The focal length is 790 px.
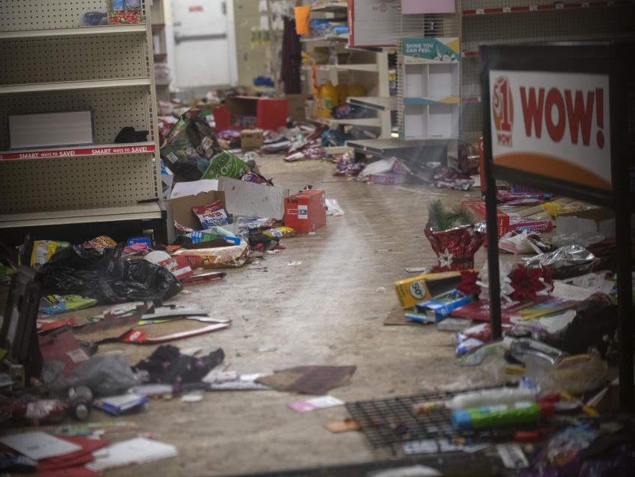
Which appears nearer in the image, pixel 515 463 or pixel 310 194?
pixel 515 463

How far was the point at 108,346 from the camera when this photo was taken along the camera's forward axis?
160 inches

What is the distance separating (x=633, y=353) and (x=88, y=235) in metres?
4.38

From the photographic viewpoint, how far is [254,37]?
19310 mm

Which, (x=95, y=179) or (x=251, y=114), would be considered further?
(x=251, y=114)

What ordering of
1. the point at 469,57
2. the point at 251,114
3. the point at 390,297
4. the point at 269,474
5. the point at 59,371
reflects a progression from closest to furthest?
the point at 269,474 → the point at 59,371 → the point at 390,297 → the point at 469,57 → the point at 251,114

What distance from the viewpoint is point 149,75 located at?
20.9 ft

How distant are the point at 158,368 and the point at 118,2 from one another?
144 inches

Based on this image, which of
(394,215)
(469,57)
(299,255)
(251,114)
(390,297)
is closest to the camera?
(390,297)

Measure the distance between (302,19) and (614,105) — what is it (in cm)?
1086

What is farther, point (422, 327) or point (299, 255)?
point (299, 255)

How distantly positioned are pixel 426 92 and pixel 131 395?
6.16m

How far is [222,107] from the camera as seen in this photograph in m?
14.9

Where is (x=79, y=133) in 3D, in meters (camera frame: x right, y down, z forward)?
(-1.89, -0.84, 6.28)

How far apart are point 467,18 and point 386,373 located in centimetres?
648

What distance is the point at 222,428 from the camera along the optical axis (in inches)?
118

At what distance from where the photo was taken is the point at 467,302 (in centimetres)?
417

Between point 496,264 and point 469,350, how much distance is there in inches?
16.2

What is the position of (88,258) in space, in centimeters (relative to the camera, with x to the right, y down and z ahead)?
(-151, 14, 523)

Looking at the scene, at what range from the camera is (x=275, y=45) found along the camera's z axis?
1654 centimetres

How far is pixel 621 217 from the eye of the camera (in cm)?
271

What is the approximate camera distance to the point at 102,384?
337cm

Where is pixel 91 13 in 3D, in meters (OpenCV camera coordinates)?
(-1.76, -1.76, 6.18)
